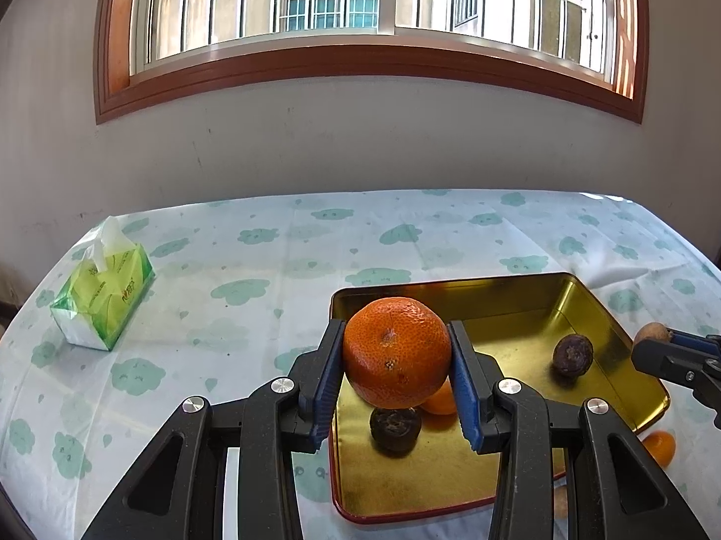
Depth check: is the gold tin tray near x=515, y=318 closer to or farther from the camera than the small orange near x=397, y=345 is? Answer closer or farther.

Farther

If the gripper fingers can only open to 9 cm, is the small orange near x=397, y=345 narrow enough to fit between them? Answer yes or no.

Yes

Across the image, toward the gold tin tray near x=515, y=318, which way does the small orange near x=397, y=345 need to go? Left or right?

Right

